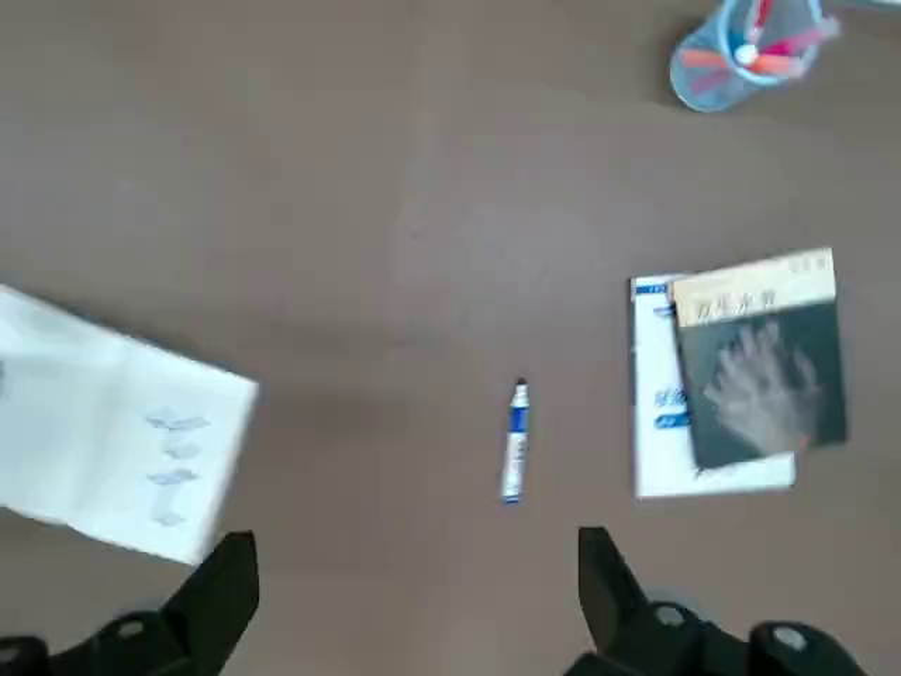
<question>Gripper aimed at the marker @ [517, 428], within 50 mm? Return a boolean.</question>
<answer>False</answer>
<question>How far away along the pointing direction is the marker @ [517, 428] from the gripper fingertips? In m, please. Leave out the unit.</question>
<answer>0.422</answer>
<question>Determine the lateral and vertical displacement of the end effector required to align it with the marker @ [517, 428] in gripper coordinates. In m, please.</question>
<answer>right 0.077, then down 0.089</answer>
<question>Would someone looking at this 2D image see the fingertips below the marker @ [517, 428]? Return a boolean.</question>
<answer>True</answer>
